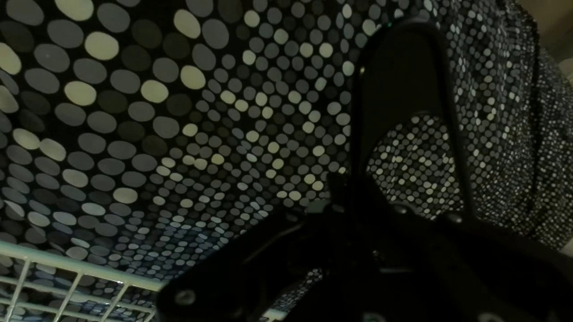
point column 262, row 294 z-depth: 4 inches
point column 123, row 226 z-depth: 15 inches
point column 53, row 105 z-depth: 11 inches
